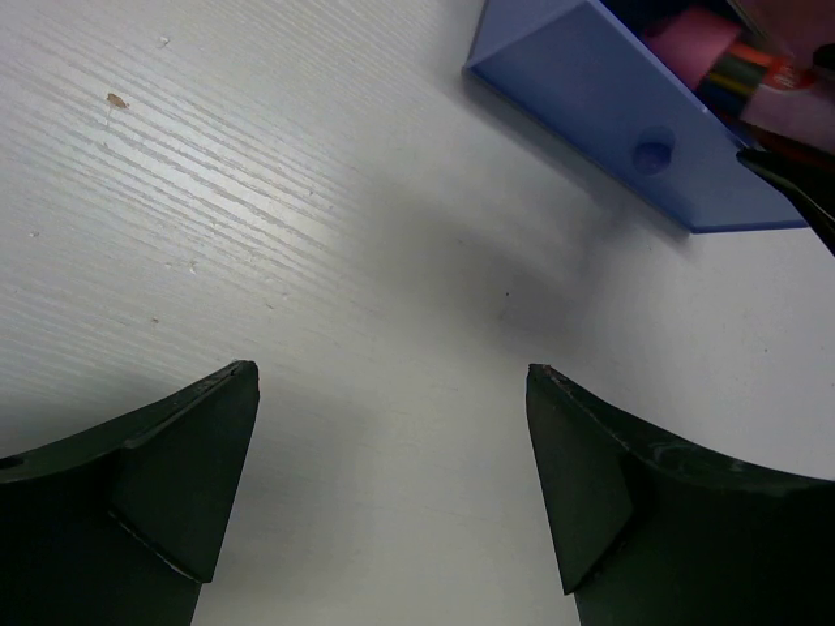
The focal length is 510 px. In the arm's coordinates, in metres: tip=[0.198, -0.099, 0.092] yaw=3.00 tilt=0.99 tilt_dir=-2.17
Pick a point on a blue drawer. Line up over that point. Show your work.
Blue drawer: pixel (561, 58)
Spot straight below the gripper: (287, 351)
Error right in the picture ≈ 0.107 m
Error up in the picture ≈ 0.130 m
Picture right, in the arm's axes = (cos(yaw), sin(yaw)) = (cos(3.00), sin(3.00)) = (-0.990, 0.141)
Picture up, in the arm's axes = (-sin(yaw), cos(yaw)) = (-0.141, -0.990)
Move = error right × picture right + error up × picture up = 0.107 × (-0.990, 0.141) + 0.130 × (-0.141, -0.990) = (-0.124, -0.114) m
Goal = tip + move = (0.198, -0.099) + (-0.124, -0.114) = (0.074, -0.213) m
Length of the move = √((-0.124)² + (-0.114)²) = 0.168 m
Lined up already (within 0.02 m)? 0.168 ≥ 0.02, so no
